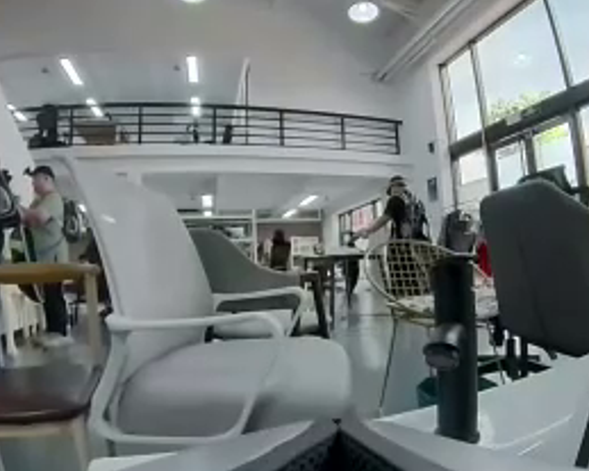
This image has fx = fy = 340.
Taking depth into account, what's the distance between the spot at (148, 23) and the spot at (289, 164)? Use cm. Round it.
335
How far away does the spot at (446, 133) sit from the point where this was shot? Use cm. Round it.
567
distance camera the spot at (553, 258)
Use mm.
684
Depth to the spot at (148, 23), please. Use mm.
5101
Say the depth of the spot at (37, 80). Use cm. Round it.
536
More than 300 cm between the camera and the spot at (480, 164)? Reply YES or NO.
YES.
